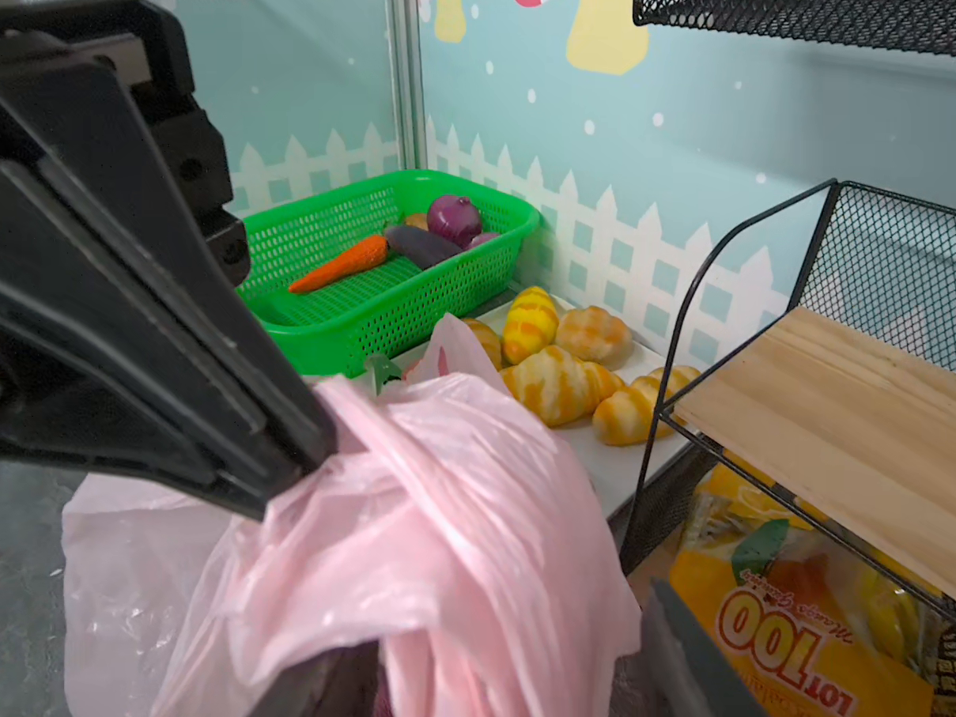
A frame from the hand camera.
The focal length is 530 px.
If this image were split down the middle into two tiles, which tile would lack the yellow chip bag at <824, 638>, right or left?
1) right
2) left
2
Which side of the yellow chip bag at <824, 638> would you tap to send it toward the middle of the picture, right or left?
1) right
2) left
1
